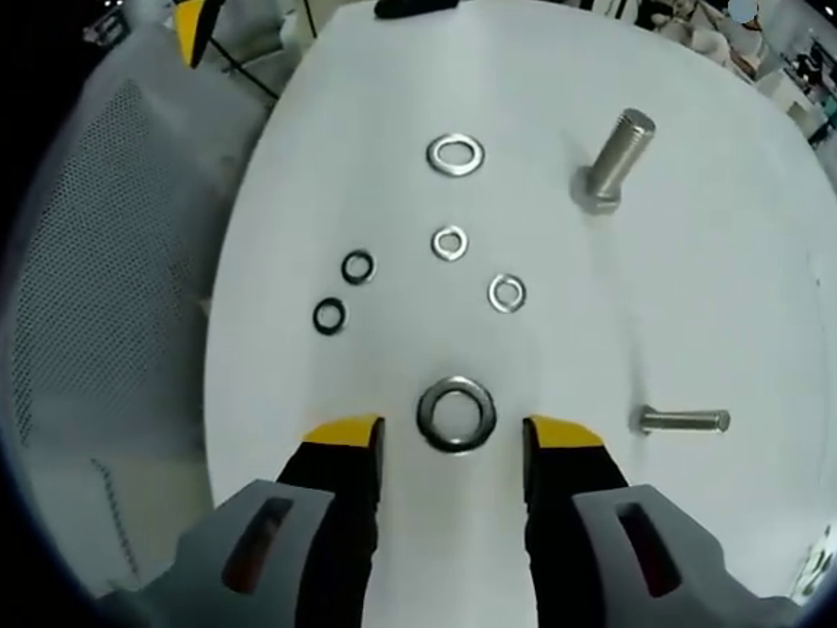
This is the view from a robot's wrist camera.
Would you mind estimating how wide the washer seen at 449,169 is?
0.034 metres
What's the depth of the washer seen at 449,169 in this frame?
0.175 metres
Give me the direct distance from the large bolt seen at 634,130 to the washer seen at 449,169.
0.107 metres
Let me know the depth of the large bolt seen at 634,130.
0.107 metres
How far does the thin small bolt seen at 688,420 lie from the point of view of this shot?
0.087 metres
